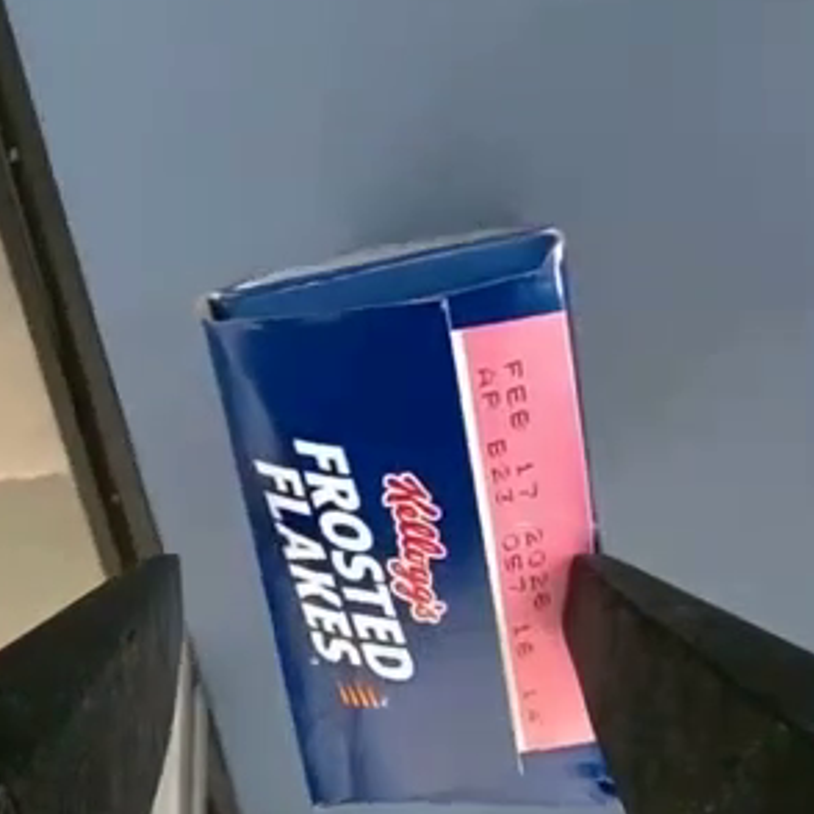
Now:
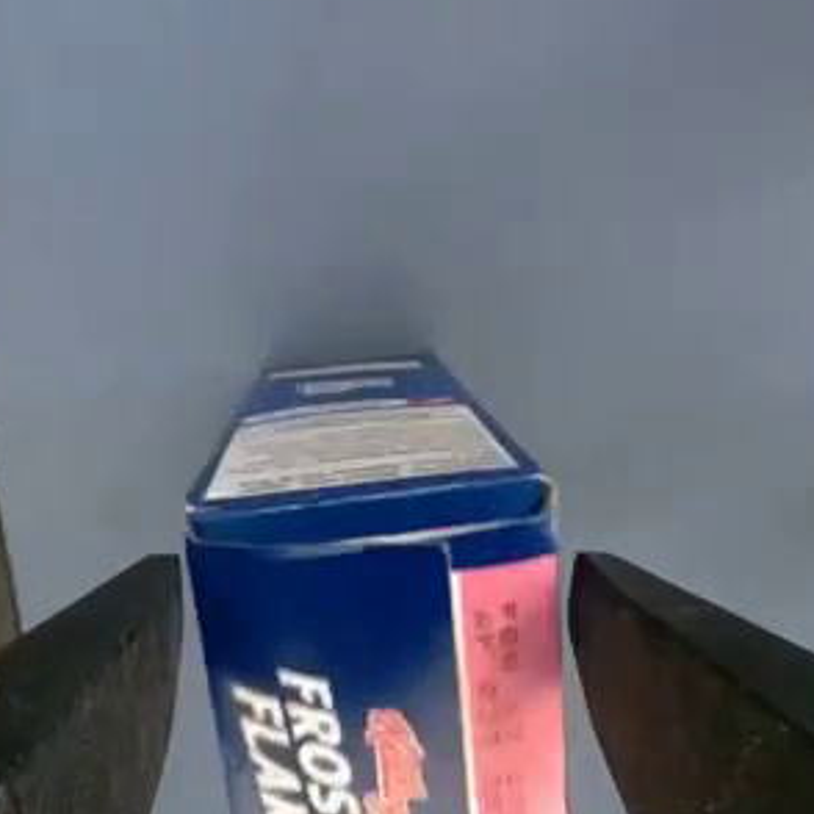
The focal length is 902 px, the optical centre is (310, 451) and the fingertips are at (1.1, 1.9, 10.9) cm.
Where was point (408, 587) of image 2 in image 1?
[412, 350]
